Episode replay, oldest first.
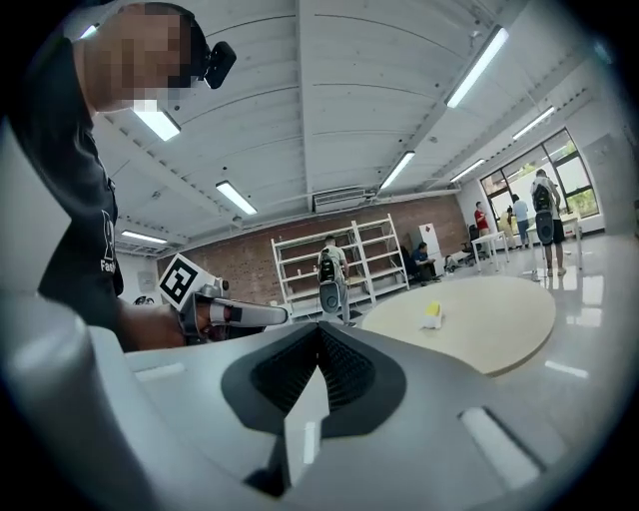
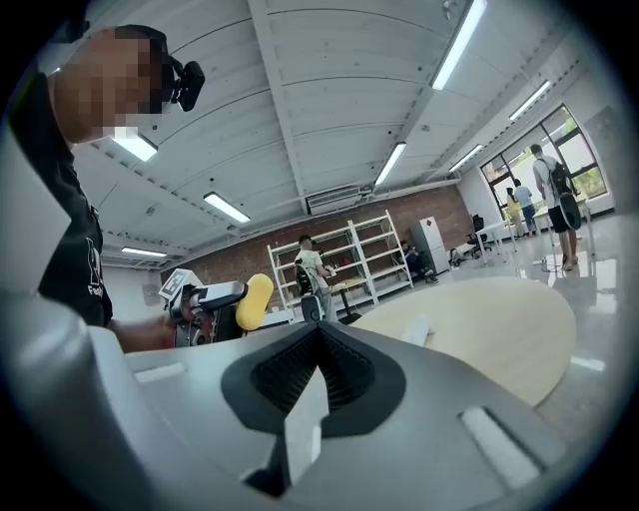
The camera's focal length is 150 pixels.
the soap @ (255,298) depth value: 0.7 ft
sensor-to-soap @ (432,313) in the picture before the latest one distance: 1.8 ft
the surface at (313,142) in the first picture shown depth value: 6.6 ft
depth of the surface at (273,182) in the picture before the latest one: 9.1 ft
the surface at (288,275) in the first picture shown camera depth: 13.2 ft
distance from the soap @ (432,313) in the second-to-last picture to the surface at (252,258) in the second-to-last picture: 14.0 ft
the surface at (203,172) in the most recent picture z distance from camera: 5.7 ft
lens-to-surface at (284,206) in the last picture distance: 12.3 ft
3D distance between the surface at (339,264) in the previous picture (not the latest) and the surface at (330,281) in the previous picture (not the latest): 1.1 ft
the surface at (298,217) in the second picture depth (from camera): 13.7 ft
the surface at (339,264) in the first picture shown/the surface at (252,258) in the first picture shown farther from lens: the surface at (252,258) in the first picture shown
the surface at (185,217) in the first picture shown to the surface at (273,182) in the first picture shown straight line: 7.7 ft
